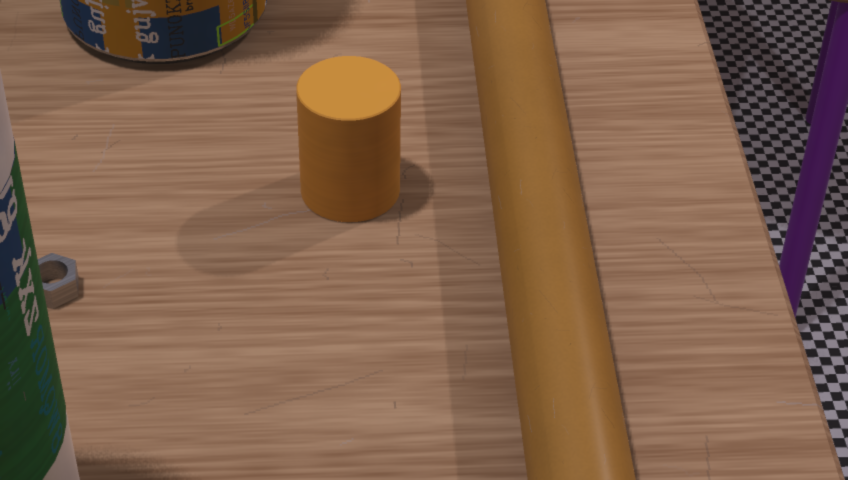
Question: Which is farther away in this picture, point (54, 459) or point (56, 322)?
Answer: point (56, 322)

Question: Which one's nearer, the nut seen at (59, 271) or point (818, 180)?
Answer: the nut seen at (59, 271)

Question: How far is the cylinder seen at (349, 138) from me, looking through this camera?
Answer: 447 mm

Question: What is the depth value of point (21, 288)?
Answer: 319 mm

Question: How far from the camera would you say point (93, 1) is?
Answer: 505 mm

